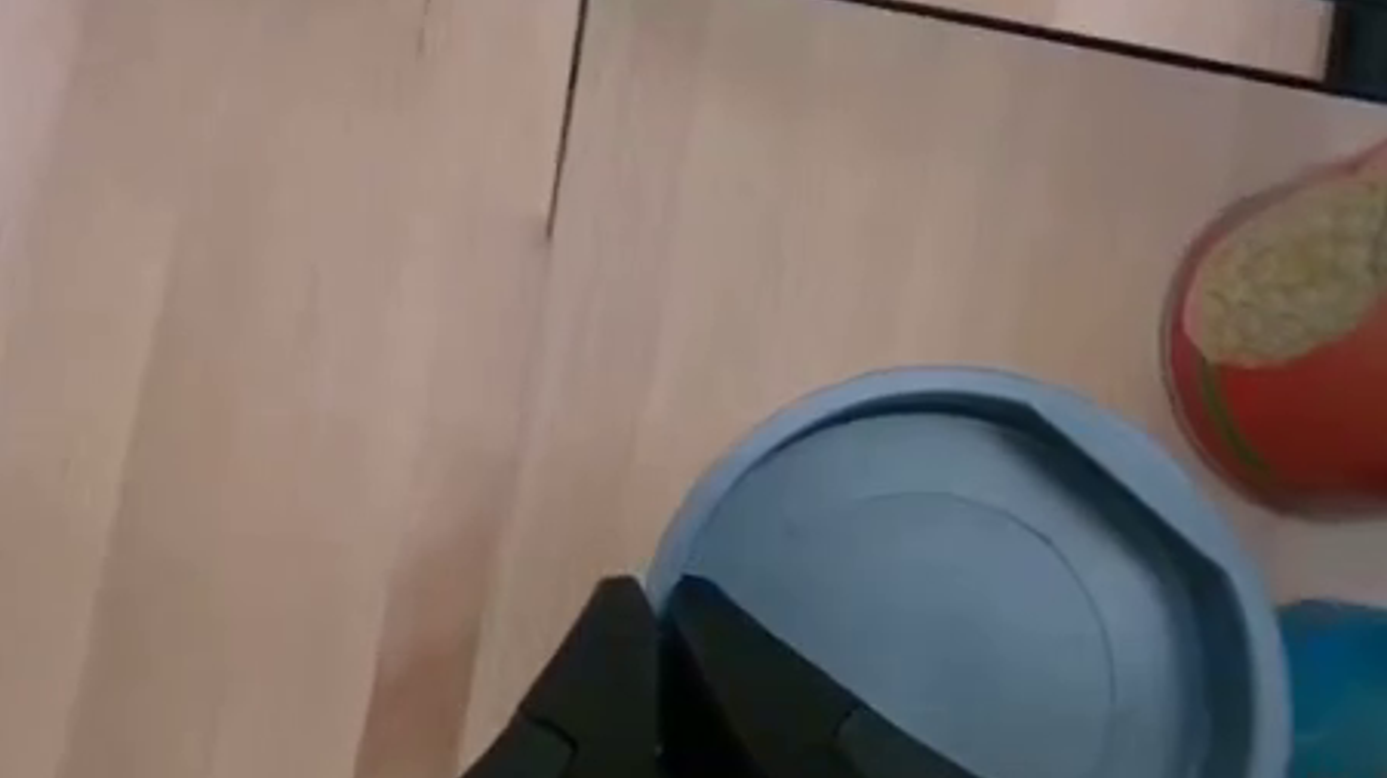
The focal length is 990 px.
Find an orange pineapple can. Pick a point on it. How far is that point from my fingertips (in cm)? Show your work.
Where the fingertips would meet: at (651, 640), depth ≈ 10.9 cm
Orange pineapple can: at (1351, 315), depth ≈ 15.3 cm
Forward = object depth - fingertip depth = 15.3 - 10.9 = 4.4 cm
Right of the fingertips ≈ 11.4 cm
Down from the fingertips ≈ -4.3 cm
Total distance = √(forward² + right² + down²) = √(4.4² + 11.4² + (-4.3)²) = 13.0 cm
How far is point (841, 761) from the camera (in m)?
0.07
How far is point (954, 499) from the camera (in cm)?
11.4
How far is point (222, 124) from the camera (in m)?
0.33
